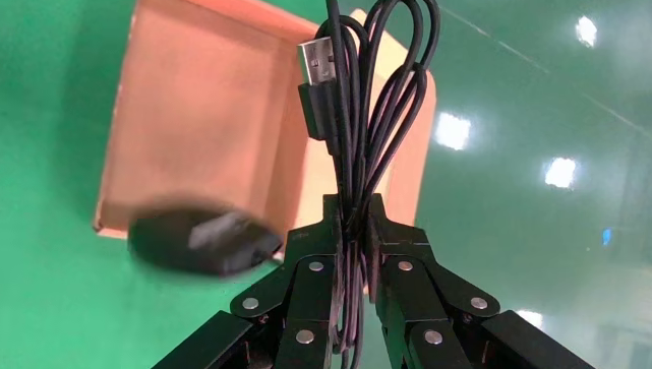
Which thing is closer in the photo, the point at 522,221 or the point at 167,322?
the point at 167,322

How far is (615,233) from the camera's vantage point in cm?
85.6

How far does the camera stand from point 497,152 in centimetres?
66.3

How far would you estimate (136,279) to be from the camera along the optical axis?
0.41m

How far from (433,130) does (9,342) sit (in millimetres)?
510

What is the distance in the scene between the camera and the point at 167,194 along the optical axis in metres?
0.42

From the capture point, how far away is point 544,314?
29.43 inches

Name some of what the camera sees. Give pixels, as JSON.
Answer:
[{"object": "mouse", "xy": [194, 240]}, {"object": "USB plug", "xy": [317, 80]}, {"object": "cable", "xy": [371, 110]}]

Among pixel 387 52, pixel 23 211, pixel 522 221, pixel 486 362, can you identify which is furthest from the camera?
pixel 522 221

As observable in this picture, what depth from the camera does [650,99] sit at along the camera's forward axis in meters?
0.89

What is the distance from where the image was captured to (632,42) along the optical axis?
0.85m

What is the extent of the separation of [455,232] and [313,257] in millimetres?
541

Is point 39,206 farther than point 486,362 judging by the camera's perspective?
Yes

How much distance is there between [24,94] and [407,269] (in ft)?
1.23

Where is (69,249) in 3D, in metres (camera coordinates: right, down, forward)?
(-0.222, 0.057, 0.380)

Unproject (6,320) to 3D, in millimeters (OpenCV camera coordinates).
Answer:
(-264, 113, 358)

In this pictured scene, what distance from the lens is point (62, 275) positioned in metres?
0.38

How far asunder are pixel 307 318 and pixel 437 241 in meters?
0.54
